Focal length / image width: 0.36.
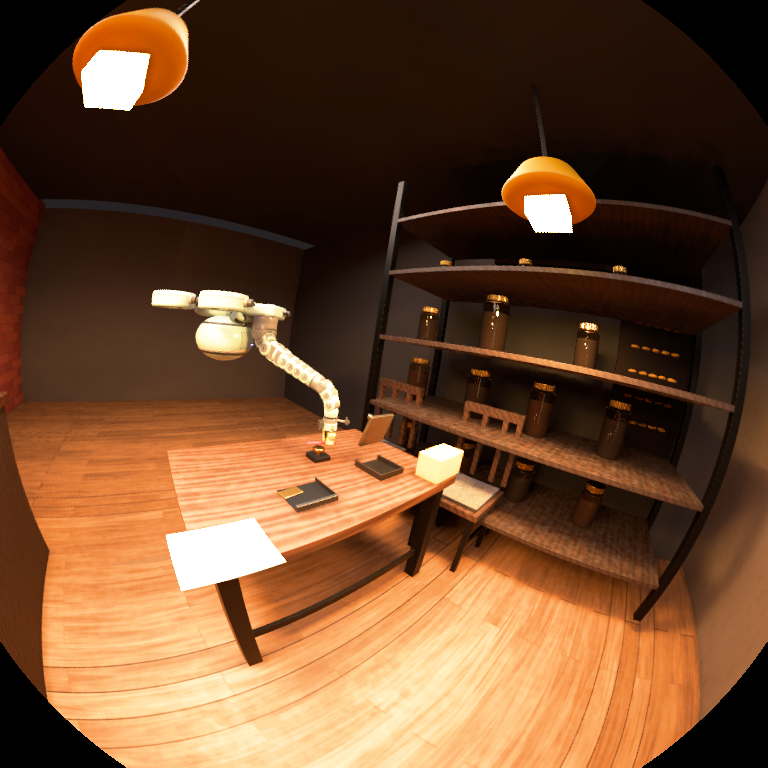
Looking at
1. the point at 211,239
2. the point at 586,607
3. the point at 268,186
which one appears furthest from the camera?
the point at 211,239

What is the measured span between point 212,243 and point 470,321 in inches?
167.44

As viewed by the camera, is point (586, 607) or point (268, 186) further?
point (268, 186)

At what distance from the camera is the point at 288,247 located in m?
4.696

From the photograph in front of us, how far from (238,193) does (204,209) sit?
88.1 centimetres

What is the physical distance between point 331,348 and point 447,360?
2.047 meters

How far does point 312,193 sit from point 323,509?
3262mm

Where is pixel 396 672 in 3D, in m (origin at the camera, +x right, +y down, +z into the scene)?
(0.054, 1.245, 0.737)

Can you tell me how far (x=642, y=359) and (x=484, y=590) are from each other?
77.61 inches

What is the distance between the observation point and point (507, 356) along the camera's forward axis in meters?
1.407

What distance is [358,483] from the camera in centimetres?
114.0

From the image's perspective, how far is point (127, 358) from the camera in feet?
9.981

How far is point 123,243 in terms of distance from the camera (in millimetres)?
2531

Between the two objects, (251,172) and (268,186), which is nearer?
(251,172)

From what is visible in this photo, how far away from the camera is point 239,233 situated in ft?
12.926

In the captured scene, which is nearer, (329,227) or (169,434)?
(169,434)

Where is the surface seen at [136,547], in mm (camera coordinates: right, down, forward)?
(-1480, 978, 983)

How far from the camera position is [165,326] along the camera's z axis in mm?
3438

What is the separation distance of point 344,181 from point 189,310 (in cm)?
320.4

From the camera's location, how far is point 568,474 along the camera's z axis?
197.1 centimetres

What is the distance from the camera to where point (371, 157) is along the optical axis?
190.3 centimetres

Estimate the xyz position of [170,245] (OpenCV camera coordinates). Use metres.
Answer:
(-3.411, -2.213, 3.138)

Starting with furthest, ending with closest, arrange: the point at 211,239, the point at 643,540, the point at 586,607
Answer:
the point at 211,239 > the point at 643,540 > the point at 586,607
